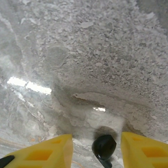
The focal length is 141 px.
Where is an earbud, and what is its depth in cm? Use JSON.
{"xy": [104, 145], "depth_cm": 9.1}
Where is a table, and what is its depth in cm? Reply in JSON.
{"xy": [105, 53], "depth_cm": 7.3}
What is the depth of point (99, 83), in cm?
8.0
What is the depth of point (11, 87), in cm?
8.4
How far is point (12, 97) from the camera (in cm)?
8.7
